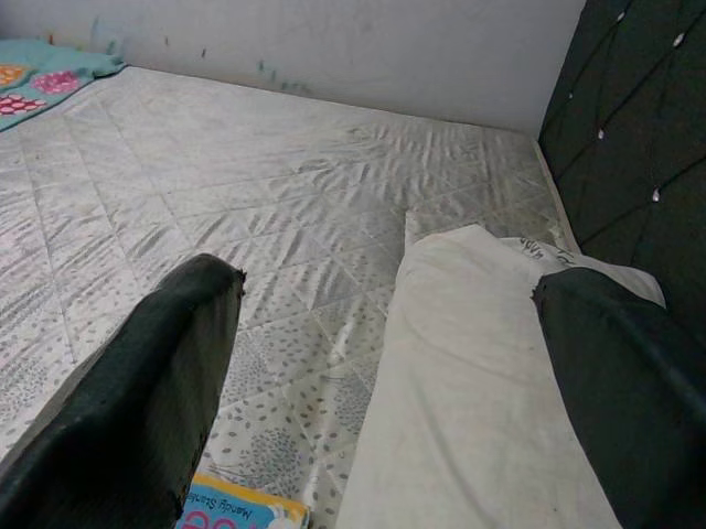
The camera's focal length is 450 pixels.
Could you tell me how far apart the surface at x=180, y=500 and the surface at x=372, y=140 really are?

Approx. 111.4 cm

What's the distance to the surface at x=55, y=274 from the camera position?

Approx. 64.1 cm

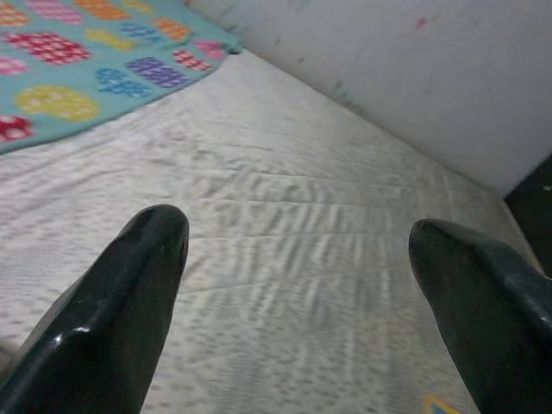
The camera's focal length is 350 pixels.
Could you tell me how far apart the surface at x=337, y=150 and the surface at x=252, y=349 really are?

Approx. 75.4 cm

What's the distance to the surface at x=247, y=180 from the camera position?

Approx. 75.6 cm

